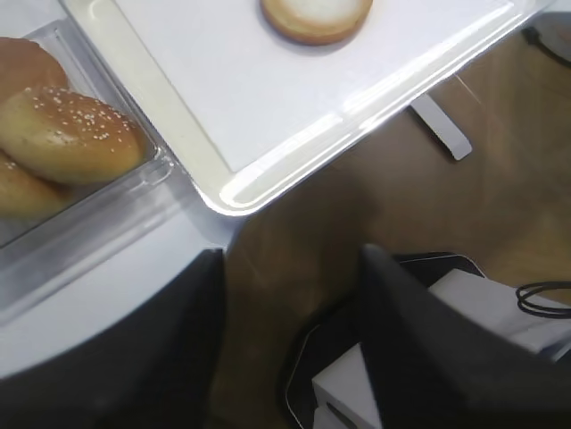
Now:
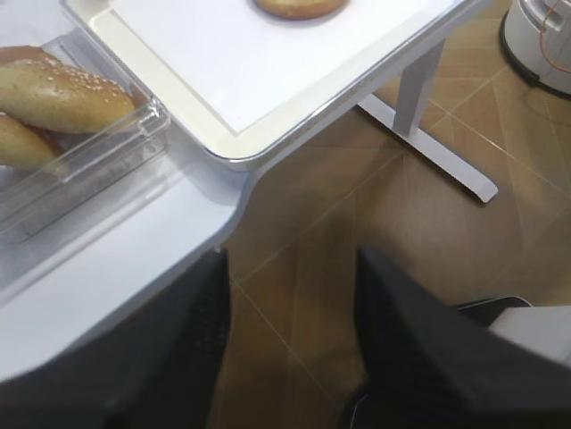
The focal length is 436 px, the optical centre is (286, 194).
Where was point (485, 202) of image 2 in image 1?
[457, 160]
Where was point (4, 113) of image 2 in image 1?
[14, 164]
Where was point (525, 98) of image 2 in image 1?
[520, 55]
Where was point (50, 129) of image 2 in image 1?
[59, 180]
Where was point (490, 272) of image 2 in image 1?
[447, 226]
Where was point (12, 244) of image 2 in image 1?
[19, 261]
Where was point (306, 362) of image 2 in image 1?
[269, 289]
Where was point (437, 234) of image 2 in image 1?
[407, 185]
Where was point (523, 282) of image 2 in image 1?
[474, 239]
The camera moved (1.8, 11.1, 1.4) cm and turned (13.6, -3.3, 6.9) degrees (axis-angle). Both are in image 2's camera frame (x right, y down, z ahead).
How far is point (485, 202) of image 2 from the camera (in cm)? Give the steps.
Match in image 1: (457, 160)
Lens distortion: small
Corrected for the turn = (457, 160) rotated by (-13.6, 3.3, -6.9) degrees = (488, 242)
Parallax in y = 242 - 202 = 40 px
Pixels from centre = 242 - 194 = 48 px
Depth = (focal length * move down - pixels from centre * move ahead) / parallax = (436 * 11.1 - 48 * 1.4) / 40 = (4839.6 - 67.2) / 40 = 4772.4 / 40 = 119.3 cm
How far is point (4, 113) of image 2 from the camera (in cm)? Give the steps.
Match in image 1: (14, 164)
Lens distortion: small
Corrected for the turn = (14, 164) rotated by (-13.6, 3.3, -6.9) degrees = (47, 299)
Parallax in y = 299 - 113 = 186 px
Pixels from centre = 299 - 194 = 105 px
Depth = (focal length * move down - pixels from centre * move ahead) / parallax = (436 * 11.1 - 105 * 1.4) / 186 = (4839.6 - 147) / 186 = 4692.6 / 186 = 25.2 cm
